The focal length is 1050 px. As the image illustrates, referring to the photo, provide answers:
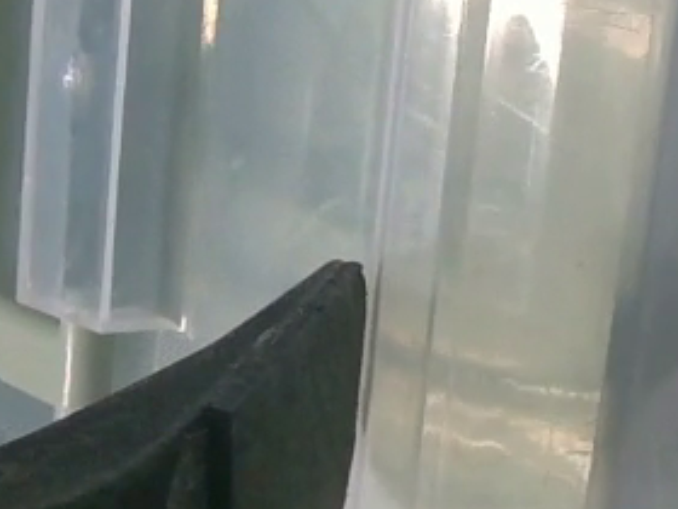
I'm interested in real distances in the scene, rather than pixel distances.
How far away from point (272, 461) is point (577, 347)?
4.8cm

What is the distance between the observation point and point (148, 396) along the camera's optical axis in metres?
0.102

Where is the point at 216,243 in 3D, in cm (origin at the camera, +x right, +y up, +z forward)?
(-2.0, 0.2, 19.1)

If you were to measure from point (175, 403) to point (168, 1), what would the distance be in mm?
99

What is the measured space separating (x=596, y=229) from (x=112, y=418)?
65 millimetres

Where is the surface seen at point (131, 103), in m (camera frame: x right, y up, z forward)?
(-0.033, 0.025, 0.182)

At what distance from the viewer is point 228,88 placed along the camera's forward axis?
0.185 meters

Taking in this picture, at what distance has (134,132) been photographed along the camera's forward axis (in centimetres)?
18.3

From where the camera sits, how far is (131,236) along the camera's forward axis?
18.7 centimetres

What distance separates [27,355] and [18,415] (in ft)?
0.069

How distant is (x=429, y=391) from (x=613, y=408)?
25mm

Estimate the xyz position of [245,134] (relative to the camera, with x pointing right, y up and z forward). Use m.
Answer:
(-0.015, 0.020, 0.184)

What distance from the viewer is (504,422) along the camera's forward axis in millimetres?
142

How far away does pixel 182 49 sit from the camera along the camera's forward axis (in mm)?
184

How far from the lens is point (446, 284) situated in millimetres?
142

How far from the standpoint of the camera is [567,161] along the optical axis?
0.133 meters

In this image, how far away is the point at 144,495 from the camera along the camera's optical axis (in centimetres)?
8.1
